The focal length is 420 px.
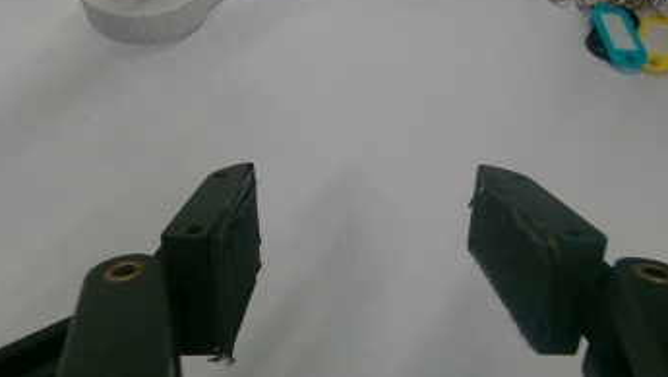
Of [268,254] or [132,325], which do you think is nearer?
[132,325]

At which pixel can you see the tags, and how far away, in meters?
(622, 33), 0.233 meters

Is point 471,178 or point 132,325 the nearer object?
point 132,325

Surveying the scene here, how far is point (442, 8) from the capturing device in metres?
0.24

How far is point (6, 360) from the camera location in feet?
0.20

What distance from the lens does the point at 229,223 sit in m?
0.08

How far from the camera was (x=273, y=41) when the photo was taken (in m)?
0.21

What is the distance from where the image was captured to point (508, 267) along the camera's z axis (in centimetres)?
9.3

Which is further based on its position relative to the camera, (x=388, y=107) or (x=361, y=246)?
(x=388, y=107)

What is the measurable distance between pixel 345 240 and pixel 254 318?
44mm

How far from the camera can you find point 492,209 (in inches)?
3.91

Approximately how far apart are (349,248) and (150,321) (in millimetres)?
107

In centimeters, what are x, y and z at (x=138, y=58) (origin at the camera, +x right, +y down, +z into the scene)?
(-9.0, -6.0, 19.6)

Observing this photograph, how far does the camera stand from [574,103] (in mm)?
213

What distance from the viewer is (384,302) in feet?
0.50

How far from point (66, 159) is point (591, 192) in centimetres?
22.4

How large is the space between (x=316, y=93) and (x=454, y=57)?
0.254 feet

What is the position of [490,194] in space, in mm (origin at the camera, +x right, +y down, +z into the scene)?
(37, 1, 100)
